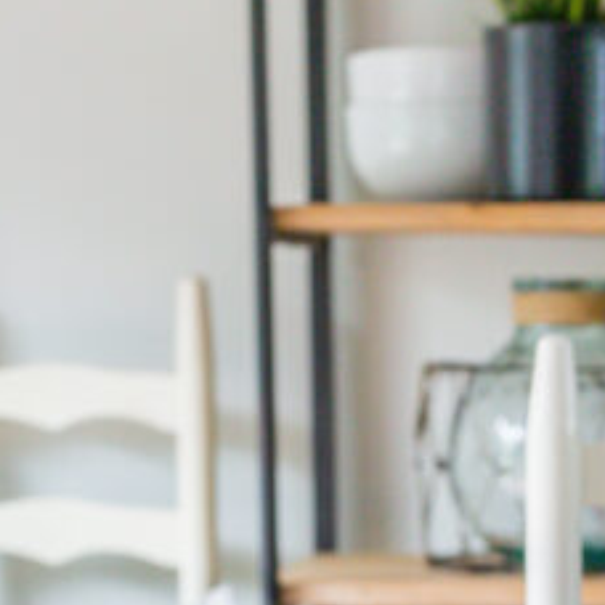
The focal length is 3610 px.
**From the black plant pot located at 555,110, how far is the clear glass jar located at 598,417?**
295 millimeters.

